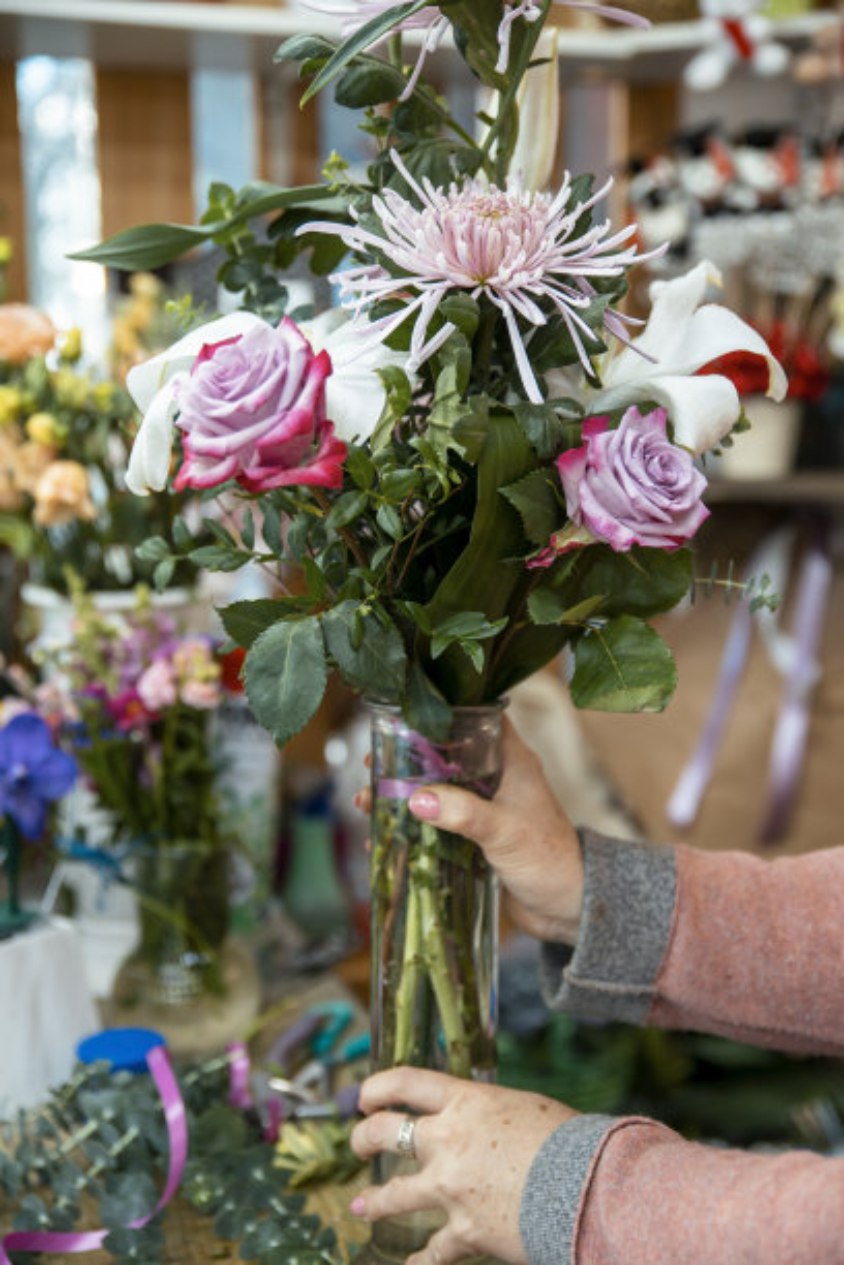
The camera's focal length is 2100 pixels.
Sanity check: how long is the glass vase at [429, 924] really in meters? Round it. 0.26
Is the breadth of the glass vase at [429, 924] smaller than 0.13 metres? Yes.
